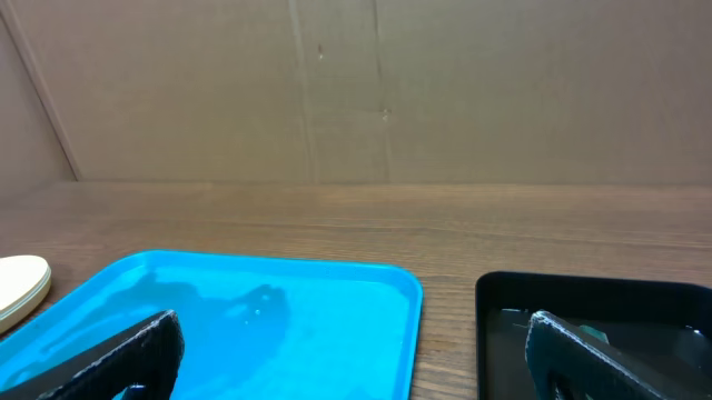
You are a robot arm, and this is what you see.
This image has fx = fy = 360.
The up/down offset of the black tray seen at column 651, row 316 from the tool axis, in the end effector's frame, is 5.7 in down.
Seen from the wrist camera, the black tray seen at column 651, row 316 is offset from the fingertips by 9.9 in to the right.
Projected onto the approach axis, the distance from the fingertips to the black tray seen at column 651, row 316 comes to 6.4 in.
